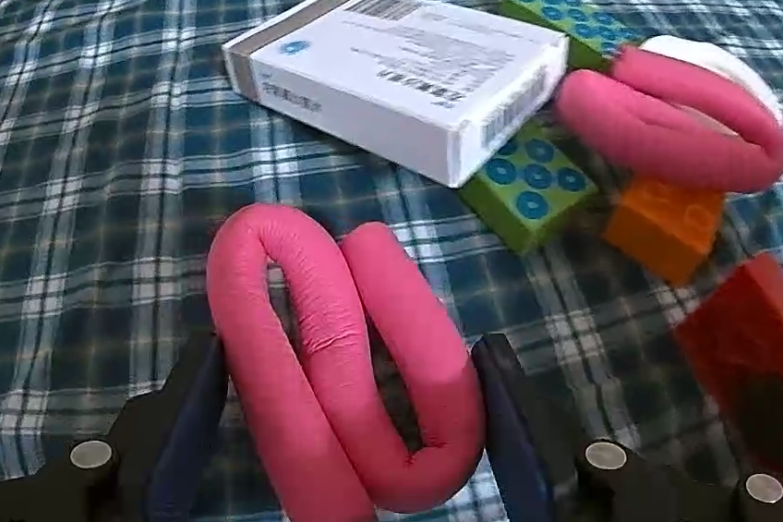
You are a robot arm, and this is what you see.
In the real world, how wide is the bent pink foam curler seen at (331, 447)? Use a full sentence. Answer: The physical width of the bent pink foam curler seen at (331, 447) comes out to 4.4 cm.
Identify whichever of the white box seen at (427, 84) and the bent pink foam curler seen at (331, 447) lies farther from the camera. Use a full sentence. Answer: Comparing the bent pink foam curler seen at (331, 447) and the white box seen at (427, 84), the more distant object is the white box.
